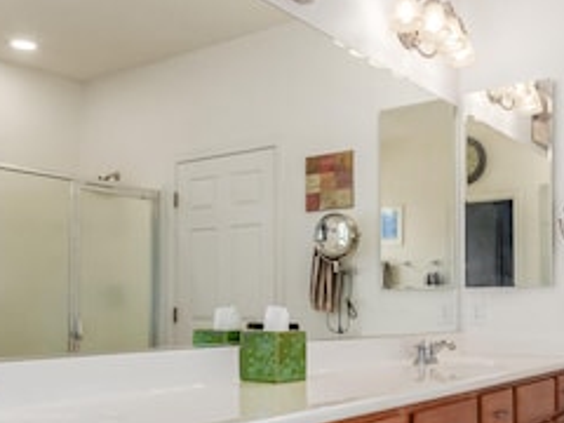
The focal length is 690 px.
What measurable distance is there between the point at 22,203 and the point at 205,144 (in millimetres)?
581

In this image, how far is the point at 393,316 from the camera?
8.68 feet

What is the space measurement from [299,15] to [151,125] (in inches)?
31.9

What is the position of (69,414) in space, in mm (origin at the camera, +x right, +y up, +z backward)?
(-439, -425, -1394)

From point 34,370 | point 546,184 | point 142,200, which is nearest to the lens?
point 34,370

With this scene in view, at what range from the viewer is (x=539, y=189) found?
2.95 m

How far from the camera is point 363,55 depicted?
2656mm

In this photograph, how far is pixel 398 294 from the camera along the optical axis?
8.78 feet

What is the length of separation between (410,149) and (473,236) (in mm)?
573

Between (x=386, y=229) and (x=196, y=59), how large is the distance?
3.49 ft

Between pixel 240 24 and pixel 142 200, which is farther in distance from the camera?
pixel 240 24

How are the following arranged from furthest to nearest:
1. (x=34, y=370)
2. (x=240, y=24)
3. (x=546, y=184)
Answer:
(x=546, y=184), (x=240, y=24), (x=34, y=370)

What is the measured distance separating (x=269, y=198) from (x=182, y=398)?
749mm

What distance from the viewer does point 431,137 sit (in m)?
3.03

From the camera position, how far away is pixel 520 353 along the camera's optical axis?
115 inches

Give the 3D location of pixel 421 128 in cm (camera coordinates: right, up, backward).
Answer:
(60, 34, -297)

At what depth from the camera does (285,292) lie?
7.07ft

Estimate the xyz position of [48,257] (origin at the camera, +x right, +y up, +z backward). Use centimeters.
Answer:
(-52, -11, -154)

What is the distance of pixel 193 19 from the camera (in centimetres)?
195

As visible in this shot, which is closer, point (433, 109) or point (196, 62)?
point (196, 62)

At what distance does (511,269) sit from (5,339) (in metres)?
2.22

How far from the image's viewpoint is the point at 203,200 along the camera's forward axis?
1.93 metres

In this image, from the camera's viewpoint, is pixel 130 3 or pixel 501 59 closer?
pixel 130 3
